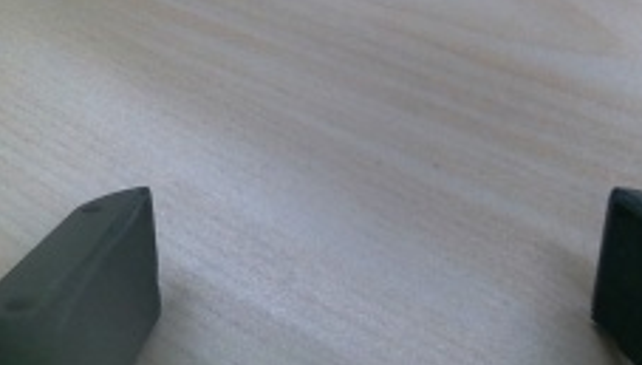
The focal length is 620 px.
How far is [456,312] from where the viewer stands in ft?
0.341

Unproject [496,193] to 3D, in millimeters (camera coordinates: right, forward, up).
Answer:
(33, 115, -2)

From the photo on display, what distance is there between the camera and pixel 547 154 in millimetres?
119

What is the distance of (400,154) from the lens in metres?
0.120

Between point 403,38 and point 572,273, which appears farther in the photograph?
point 403,38

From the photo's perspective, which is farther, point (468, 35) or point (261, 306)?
point (468, 35)

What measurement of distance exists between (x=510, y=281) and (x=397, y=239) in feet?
0.068

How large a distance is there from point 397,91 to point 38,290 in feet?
0.271

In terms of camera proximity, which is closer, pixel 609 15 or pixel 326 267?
pixel 326 267

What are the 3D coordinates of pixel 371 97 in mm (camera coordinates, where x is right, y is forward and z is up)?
(10, 126, 17)

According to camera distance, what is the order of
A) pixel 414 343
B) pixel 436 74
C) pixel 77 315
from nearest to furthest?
pixel 77 315 < pixel 414 343 < pixel 436 74

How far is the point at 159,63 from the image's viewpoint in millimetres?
132

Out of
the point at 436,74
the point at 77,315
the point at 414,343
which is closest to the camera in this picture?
the point at 77,315

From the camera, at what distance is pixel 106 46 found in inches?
5.28

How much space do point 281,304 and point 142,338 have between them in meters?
0.023

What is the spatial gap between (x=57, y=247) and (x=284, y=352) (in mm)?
42

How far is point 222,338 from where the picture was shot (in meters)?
0.102

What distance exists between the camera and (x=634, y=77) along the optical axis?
0.128 m

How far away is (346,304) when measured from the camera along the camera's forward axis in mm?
105

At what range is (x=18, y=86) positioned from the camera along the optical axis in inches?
5.08

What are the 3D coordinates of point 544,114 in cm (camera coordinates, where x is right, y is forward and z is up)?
(4.5, 12.4, 1.4)

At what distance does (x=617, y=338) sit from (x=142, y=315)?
75mm

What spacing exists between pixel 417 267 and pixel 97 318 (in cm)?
5.6
